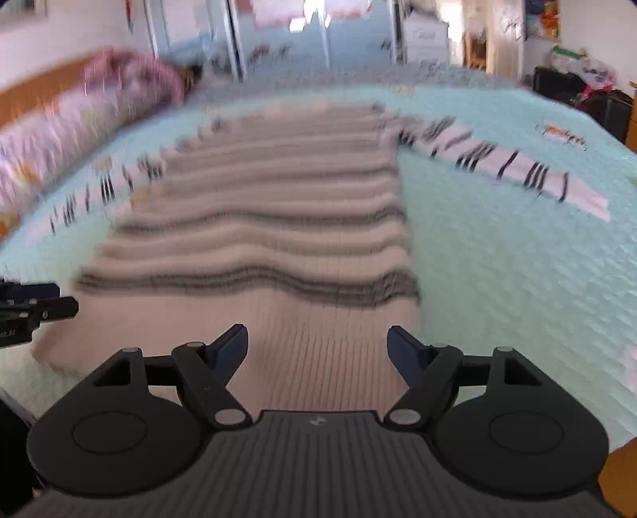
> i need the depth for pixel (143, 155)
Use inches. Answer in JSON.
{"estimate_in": 24}
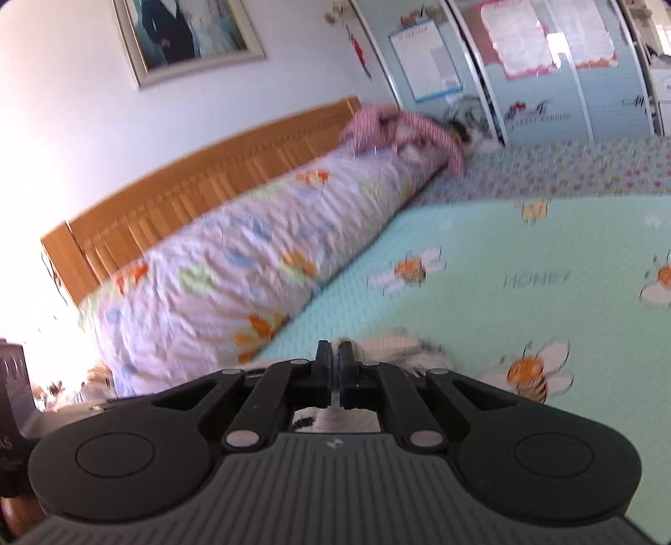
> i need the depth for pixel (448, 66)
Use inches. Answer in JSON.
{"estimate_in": 74}
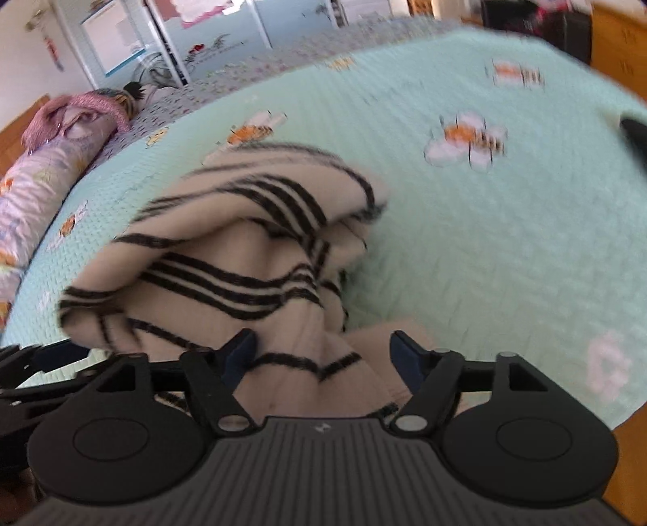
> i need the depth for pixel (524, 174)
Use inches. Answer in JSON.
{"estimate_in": 11}
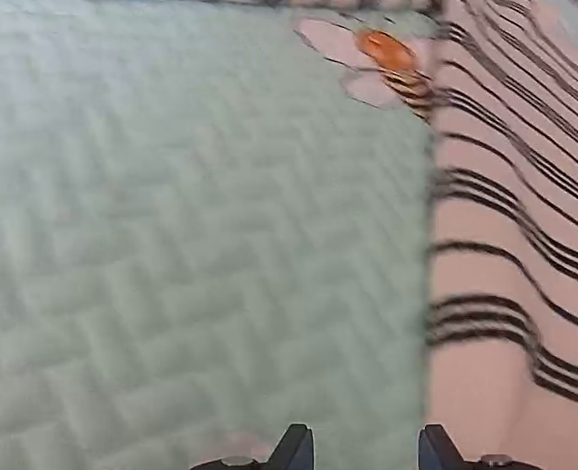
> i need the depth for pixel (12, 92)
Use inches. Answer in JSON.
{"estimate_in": 8}
